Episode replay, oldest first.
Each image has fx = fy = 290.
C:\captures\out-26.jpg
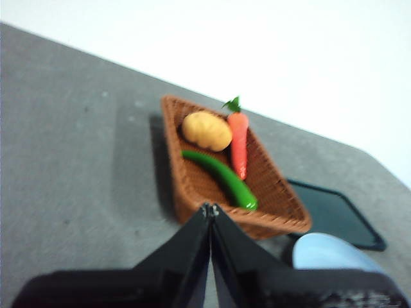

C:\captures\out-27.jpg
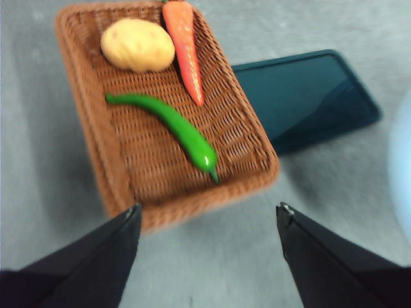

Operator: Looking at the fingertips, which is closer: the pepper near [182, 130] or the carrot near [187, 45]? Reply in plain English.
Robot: That's the pepper.
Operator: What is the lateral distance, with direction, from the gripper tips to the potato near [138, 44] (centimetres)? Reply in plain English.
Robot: 9 cm left.
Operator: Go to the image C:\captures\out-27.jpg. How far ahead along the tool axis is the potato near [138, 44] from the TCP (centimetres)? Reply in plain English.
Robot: About 27 cm.
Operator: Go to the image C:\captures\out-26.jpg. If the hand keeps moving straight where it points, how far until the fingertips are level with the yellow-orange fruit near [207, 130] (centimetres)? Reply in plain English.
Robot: Close to 36 cm.
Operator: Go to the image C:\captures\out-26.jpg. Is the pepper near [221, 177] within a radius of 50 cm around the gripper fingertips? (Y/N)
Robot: Y.
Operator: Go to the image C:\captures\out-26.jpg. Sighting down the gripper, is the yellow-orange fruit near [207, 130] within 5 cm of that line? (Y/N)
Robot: N.
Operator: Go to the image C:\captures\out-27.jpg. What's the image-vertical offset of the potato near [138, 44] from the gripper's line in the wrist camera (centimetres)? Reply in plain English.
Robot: Jog 7 cm up.
